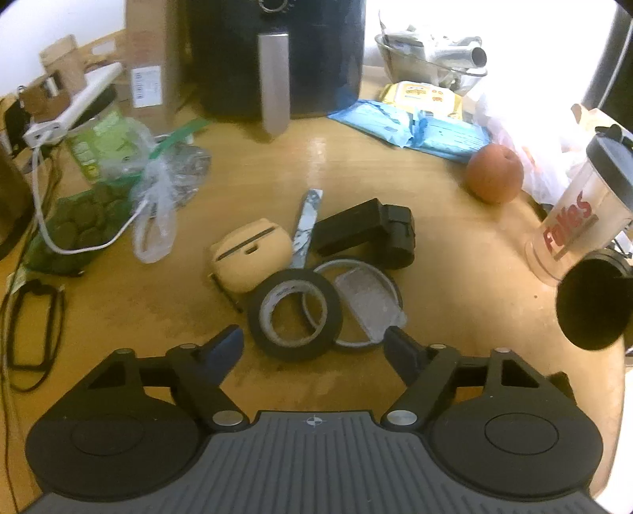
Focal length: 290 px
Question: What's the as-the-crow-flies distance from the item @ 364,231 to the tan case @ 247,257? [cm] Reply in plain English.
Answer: ~9.8 cm

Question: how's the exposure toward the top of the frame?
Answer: Bright, blown out in places

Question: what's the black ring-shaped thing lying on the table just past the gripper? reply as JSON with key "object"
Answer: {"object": "roll of black tape"}

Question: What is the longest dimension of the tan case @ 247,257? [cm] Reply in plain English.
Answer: Around 7.1 cm long.

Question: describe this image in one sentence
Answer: A black gripper points at a cluttered wooden table holding a roll of tape, a small tan case, a blue packet, a clear cup with a dark lid and other household items.

